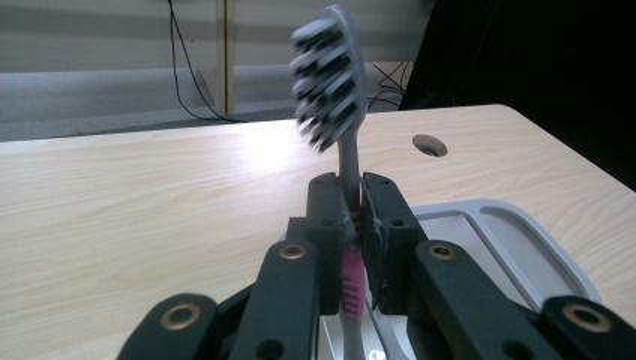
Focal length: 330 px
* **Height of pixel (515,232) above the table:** 11 centimeters.
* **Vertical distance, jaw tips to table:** 15 centimeters.
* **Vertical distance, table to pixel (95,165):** 0 centimeters.
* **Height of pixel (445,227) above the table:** 10 centimeters.
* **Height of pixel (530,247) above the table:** 11 centimeters.
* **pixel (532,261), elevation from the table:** 10 centimeters.
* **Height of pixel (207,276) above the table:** 0 centimeters.
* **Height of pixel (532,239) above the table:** 11 centimeters.
